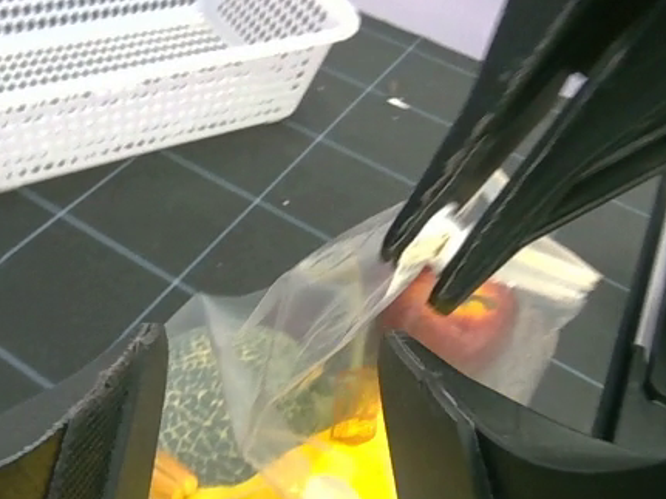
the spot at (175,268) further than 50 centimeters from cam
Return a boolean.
false
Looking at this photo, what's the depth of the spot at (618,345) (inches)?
18.0
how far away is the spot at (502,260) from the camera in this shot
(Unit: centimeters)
14.2
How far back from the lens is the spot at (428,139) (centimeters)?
58.2
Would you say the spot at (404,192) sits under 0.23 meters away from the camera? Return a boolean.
false
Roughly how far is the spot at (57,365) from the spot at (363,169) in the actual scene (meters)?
0.299
